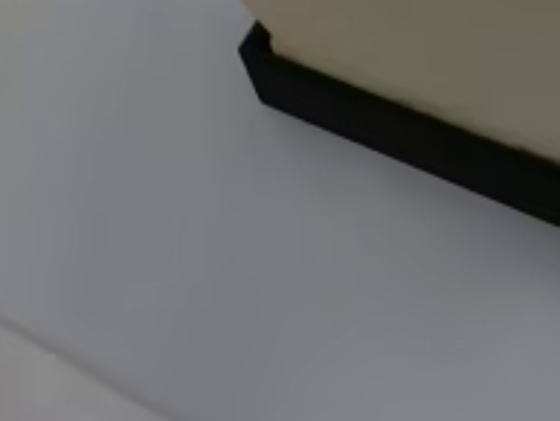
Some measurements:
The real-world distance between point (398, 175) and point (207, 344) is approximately 4.3 inches.
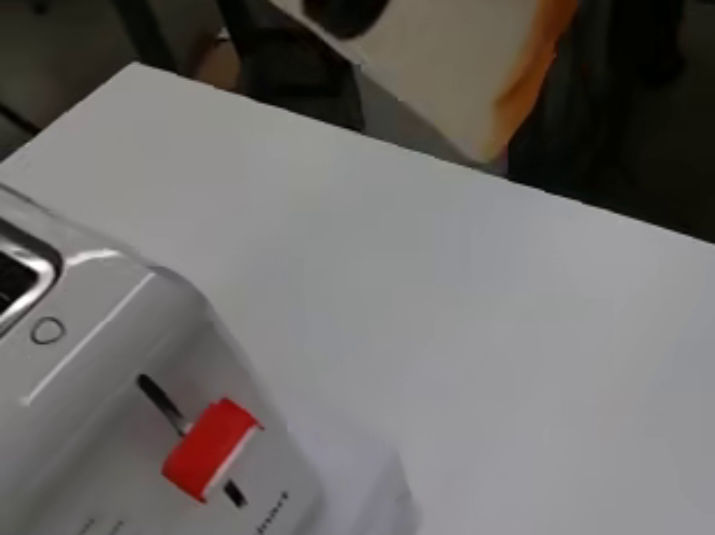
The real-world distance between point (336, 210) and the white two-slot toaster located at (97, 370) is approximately 15.4 inches.
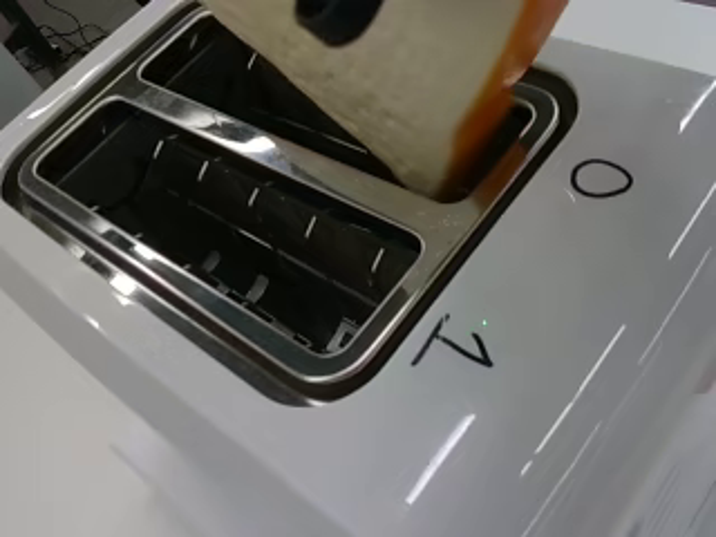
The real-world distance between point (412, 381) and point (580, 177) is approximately 2.5 inches.
